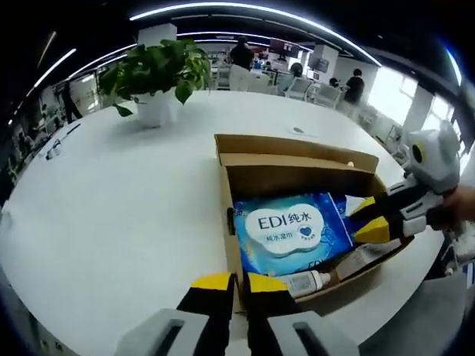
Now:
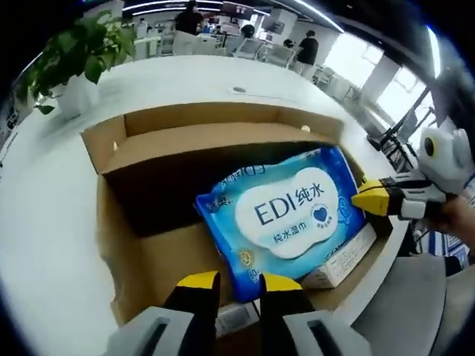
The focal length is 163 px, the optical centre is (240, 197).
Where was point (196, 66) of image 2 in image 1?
[259, 104]
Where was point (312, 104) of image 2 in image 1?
[358, 145]
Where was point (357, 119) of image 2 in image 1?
[398, 159]
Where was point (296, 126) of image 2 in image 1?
[344, 162]
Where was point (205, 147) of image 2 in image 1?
[291, 165]
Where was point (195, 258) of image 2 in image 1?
hidden
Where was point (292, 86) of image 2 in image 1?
[340, 128]
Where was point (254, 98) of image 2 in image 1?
[310, 138]
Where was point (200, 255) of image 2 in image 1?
hidden
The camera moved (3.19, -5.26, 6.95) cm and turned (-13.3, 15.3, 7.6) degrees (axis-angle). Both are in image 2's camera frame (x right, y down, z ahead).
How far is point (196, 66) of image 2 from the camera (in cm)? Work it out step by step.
In image 1: (259, 104)
Lens distortion: too large to triangulate
Depth by eye: about 48.5 cm
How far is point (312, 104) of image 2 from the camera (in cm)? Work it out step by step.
In image 1: (358, 145)
Lens distortion: too large to triangulate
Depth by eye: about 51.7 cm
